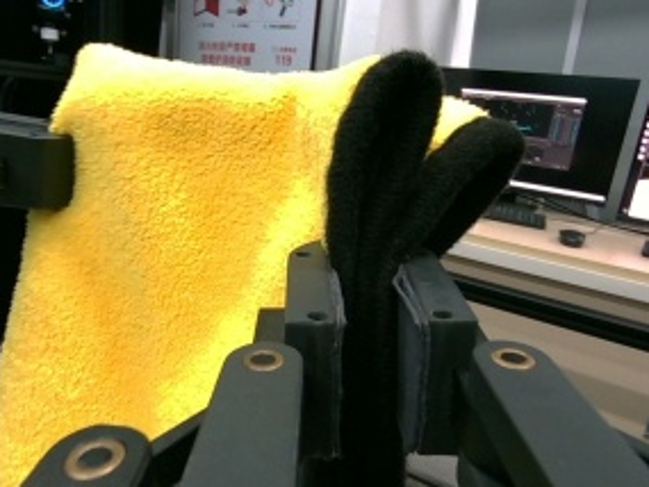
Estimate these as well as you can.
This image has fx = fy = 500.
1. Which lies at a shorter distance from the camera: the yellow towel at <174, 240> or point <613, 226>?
the yellow towel at <174, 240>
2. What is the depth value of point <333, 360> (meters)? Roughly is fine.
0.08 m
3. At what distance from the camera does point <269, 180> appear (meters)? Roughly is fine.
0.13 m
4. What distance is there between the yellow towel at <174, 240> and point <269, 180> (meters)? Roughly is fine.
0.03 m
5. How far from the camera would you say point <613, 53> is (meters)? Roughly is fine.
1.57 m
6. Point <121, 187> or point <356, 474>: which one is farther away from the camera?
point <121, 187>
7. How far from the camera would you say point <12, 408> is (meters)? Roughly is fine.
0.15 m
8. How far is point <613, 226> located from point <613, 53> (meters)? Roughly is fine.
0.55 m
